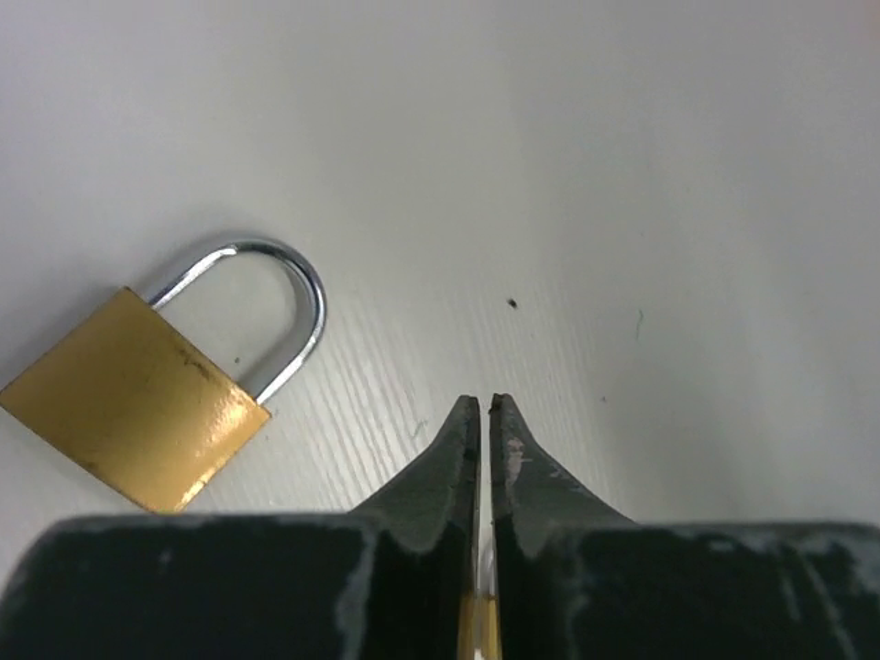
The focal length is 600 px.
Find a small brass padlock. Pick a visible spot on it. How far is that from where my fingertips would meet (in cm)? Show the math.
Where the fingertips would meet: pixel (485, 406), depth: about 14.9 cm
Small brass padlock: pixel (125, 398), depth: about 19.3 cm
Ahead = object depth - fingertip depth = 19.3 - 14.9 = 4.4 cm
Right of the fingertips: about -11.8 cm
Down from the fingertips: about 0.3 cm
Distance = sqrt(ahead^2 + right^2 + down^2) = sqrt(4.4^2 + (-11.8)^2 + 0.3^2) = 12.6 cm
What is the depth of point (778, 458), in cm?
39.6
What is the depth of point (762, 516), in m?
0.390
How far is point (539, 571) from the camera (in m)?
0.041
